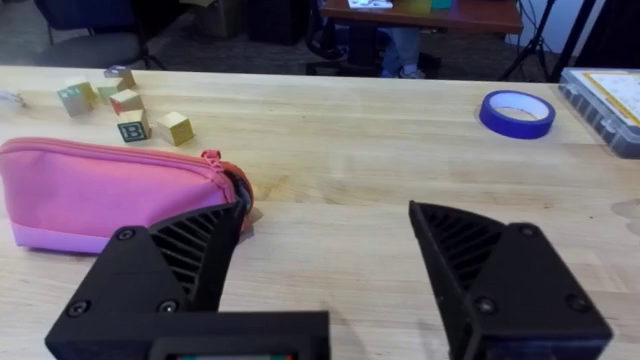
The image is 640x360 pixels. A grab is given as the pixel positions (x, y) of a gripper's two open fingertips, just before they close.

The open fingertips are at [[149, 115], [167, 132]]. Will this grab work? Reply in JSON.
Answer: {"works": false, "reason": "slips"}

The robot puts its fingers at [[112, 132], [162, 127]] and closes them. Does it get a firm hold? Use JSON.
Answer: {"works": true}

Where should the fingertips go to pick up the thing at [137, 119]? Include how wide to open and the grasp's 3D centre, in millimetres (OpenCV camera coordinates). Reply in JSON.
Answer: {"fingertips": [[116, 134], [157, 129]], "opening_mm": 53, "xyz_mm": [-254, -58, 495]}

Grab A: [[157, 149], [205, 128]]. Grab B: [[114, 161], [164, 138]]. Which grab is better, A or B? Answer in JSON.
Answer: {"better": "A", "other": "finger_hits_object"}

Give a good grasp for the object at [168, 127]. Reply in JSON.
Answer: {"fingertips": [[155, 146], [201, 126]]}

